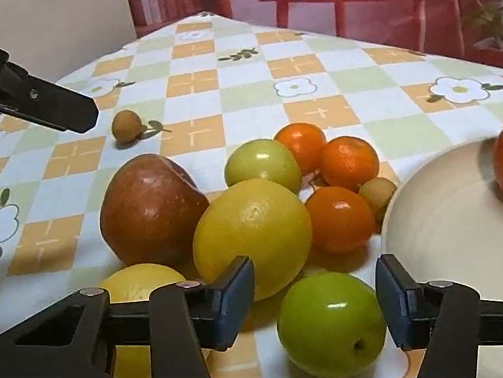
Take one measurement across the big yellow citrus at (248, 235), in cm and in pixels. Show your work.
Physical size ≈ 5.4 cm
Opposite edges: (201, 217), (307, 258)
Size in pixels = sqrt((307 - 201)^2 + (258 - 217)^2) = 114 px
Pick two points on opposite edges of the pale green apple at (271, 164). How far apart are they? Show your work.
Physical size ≈ 4.3 cm
Opposite edges: (226, 160), (299, 168)
Size in pixels = sqrt((299 - 226)^2 + (168 - 160)^2) = 73 px
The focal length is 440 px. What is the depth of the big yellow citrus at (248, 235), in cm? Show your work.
Depth = focal length * physical size / size in pixels = 440 * 5.4 / 114 = 20.8 cm
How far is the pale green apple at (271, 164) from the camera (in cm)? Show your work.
Depth = focal length * physical size / size in pixels = 440 * 4.3 / 73 = 25.9 cm
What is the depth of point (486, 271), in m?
0.213
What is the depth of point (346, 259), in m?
0.237
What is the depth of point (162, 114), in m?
0.395
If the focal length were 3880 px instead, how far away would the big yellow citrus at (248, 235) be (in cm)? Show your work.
Depth = focal length * physical size / size in pixels = 3880 * 5.4 / 114 = 183.8 cm
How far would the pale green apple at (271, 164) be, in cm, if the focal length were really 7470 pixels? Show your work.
Depth = focal length * physical size / size in pixels = 7470 * 4.3 / 73 = 440.0 cm
